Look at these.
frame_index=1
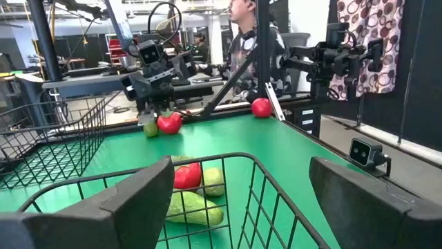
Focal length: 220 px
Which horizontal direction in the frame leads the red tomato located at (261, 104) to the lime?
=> Left
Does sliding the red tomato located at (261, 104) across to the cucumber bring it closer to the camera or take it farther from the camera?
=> Closer
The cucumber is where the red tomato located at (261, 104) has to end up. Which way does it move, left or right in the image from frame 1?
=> Left
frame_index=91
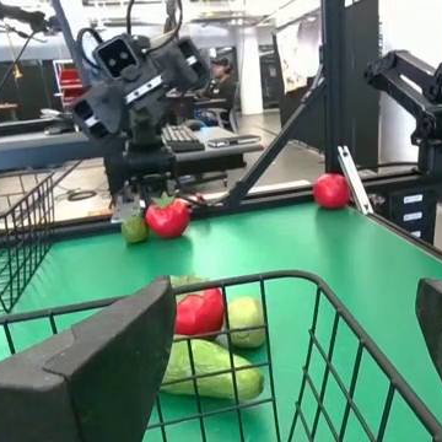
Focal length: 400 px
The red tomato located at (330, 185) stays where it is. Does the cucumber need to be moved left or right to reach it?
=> Right
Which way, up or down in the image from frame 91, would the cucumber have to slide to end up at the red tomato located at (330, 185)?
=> Up
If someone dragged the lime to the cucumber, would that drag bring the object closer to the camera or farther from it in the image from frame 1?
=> Closer
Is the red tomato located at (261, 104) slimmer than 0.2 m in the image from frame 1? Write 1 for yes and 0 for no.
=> 1
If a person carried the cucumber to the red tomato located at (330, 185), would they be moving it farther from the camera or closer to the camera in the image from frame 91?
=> Farther
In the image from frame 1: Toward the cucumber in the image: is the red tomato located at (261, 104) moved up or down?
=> Down
